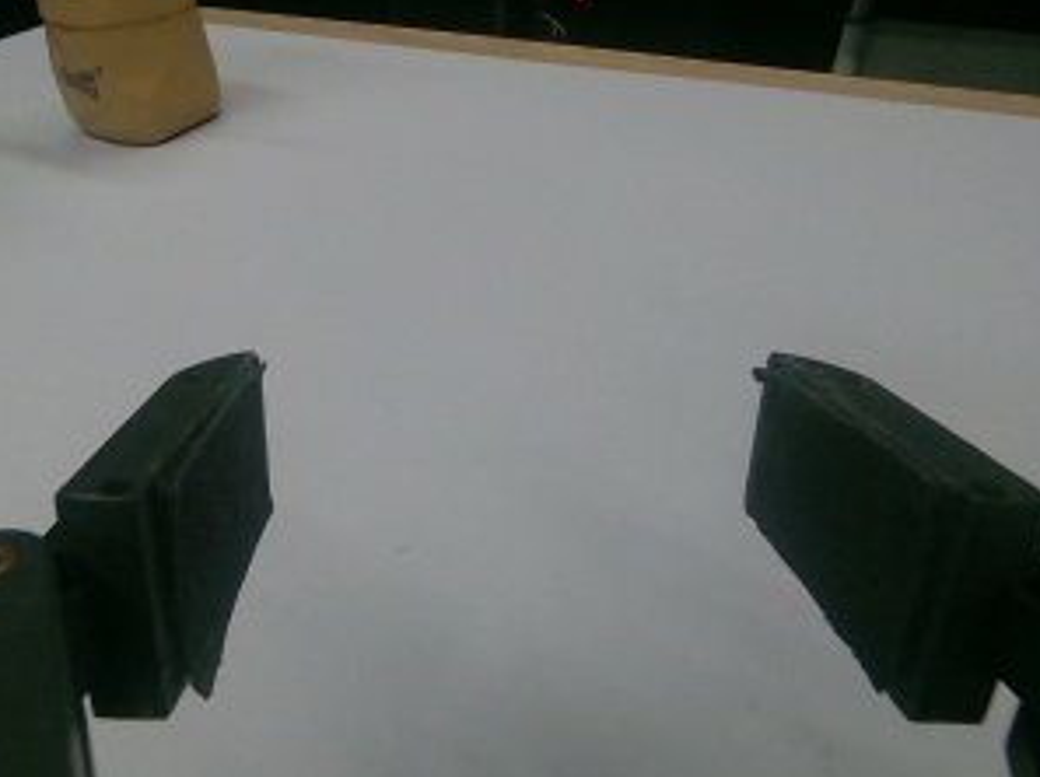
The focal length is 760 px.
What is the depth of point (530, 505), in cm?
18.2
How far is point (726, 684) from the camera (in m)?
0.143
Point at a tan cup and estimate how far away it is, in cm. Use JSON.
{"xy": [131, 64], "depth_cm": 36.1}
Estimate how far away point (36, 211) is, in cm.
33.4
